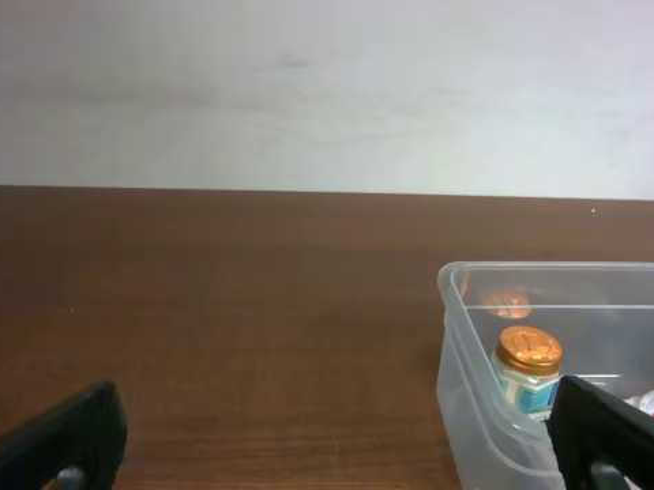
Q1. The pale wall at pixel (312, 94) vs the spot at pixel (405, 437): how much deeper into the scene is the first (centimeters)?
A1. 28.6 cm, approximately.

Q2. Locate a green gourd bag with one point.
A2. There isn't a green gourd bag in this view.

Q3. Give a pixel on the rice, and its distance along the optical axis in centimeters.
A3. I can't see the rice here.

